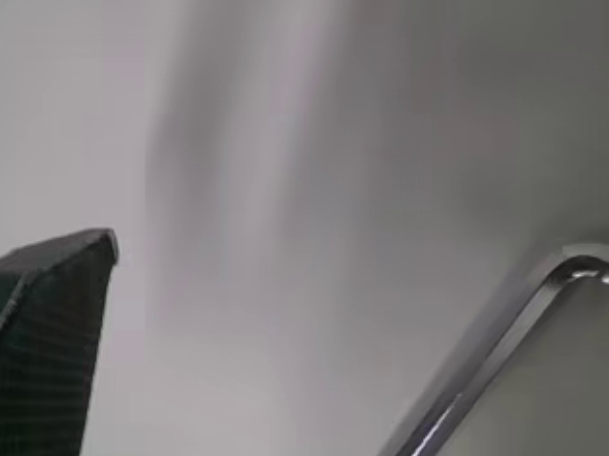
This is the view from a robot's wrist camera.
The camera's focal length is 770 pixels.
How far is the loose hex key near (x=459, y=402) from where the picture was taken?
Approx. 12.4 cm.
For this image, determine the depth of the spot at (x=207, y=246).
Approx. 14.3 cm.
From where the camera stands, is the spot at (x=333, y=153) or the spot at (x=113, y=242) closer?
The spot at (x=113, y=242).
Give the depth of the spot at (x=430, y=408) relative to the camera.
Approx. 12.6 cm.
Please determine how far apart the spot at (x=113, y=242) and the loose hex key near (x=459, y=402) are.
Approx. 6.0 cm.
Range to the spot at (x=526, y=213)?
Approx. 11.8 cm.
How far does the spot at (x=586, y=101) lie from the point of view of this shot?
Approx. 11.5 cm.
